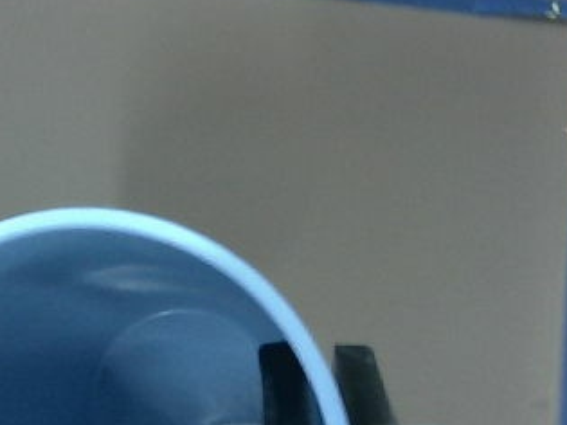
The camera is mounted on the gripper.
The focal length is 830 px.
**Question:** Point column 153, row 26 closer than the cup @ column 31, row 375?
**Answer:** no

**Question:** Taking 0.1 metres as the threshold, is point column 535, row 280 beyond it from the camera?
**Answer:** yes

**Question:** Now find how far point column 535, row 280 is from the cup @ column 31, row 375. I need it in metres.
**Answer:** 0.202 metres

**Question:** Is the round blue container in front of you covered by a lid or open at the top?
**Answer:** It is open at the top.

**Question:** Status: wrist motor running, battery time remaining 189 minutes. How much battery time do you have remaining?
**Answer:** 189 minutes

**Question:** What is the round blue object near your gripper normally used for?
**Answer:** It is normally used for holding drinks or food.

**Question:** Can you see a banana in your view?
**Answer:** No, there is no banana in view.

